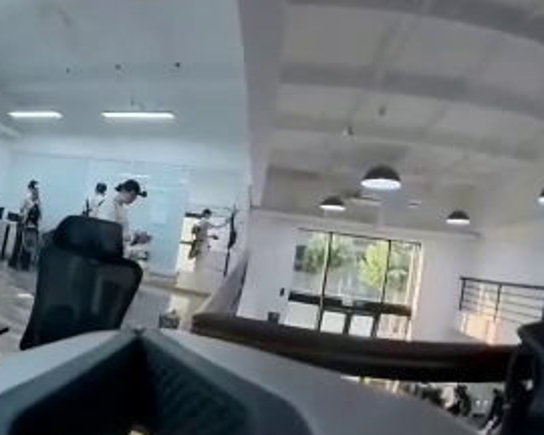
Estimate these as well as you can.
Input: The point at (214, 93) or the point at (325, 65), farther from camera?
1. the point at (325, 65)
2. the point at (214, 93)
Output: 2. the point at (214, 93)
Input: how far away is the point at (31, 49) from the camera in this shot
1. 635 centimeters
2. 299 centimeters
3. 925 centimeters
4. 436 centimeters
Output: 2. 299 centimeters
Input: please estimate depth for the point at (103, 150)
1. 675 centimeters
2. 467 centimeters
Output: 2. 467 centimeters
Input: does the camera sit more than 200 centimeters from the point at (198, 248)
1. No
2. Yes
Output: 2. Yes
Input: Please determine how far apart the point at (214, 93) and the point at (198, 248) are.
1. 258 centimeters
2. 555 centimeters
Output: 1. 258 centimeters
